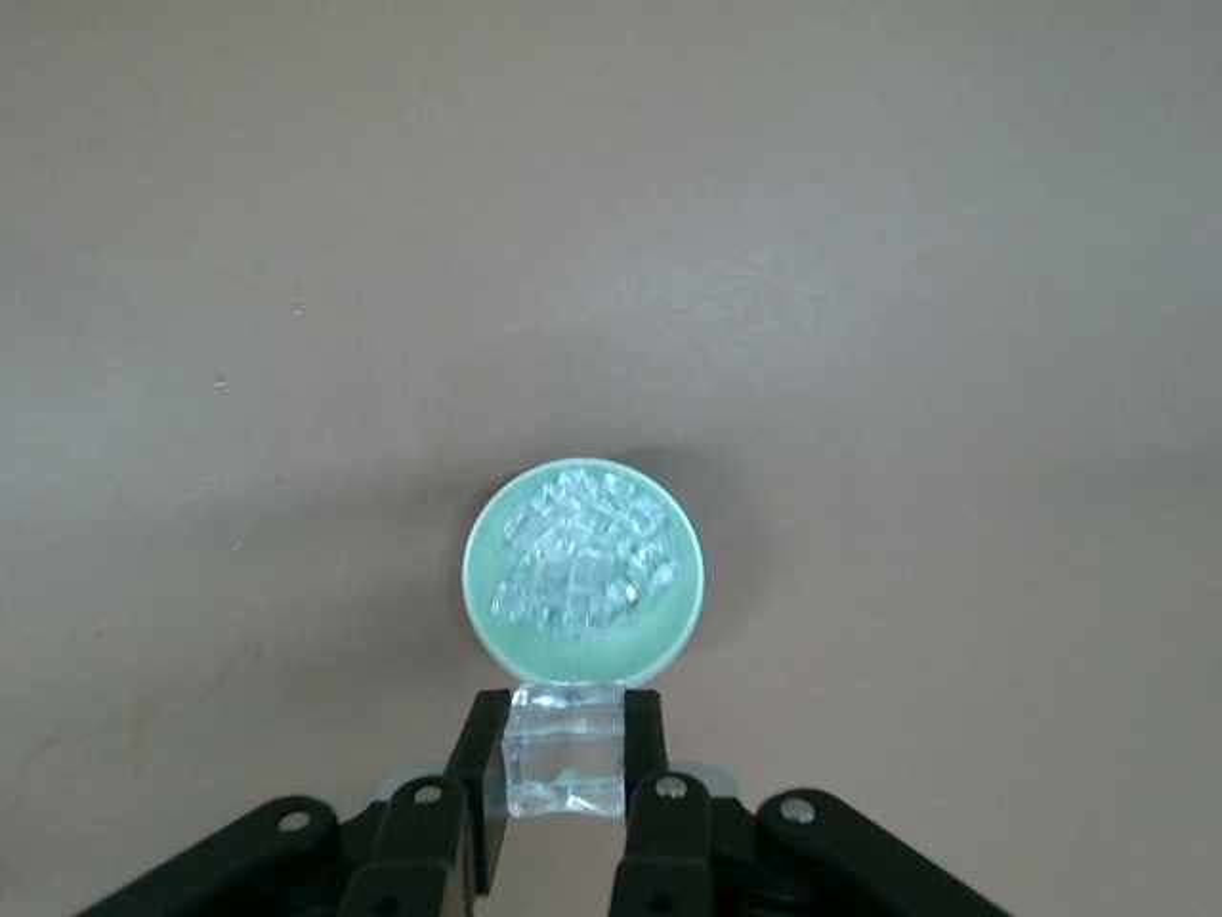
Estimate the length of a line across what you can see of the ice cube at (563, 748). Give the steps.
Real size ~ 2.5 cm
Opposite edges: (563, 686), (563, 812)
Apparent size = 812 - 686 = 126 px
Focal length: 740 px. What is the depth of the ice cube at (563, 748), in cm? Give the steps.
Distance from the camera = focal length * real size / apparent size = 740 * 2.5 / 126 = 14.7 cm
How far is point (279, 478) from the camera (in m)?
0.458
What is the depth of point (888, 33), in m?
0.422
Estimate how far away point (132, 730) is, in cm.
47.8
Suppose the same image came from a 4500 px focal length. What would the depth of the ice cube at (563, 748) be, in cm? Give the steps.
Distance from the camera = focal length * real size / apparent size = 4500 * 2.5 / 126 = 89.3 cm
